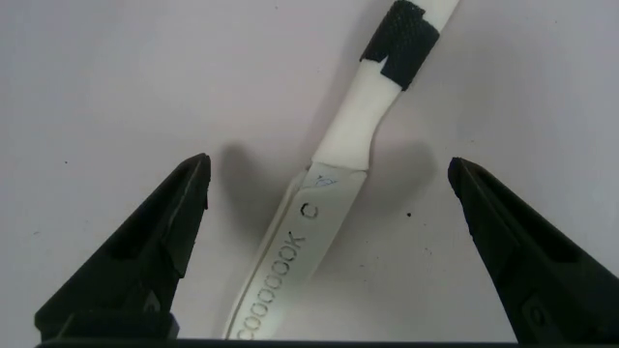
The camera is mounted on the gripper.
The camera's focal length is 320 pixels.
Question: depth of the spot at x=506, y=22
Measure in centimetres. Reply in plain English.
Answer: I'd estimate 16.0 centimeters.

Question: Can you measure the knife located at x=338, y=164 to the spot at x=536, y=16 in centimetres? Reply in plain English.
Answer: Best guess: 12.5 centimeters.

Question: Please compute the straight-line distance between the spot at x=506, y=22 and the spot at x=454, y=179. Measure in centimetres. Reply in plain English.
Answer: About 9.5 centimeters apart.

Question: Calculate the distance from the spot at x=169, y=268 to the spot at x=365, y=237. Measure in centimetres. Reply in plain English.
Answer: Around 10.1 centimeters, point to point.

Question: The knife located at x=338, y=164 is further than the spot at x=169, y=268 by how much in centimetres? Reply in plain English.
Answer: 6.9 centimeters more distance.

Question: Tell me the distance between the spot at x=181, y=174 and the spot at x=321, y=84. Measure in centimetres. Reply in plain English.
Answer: Estimated: 8.6 centimeters.

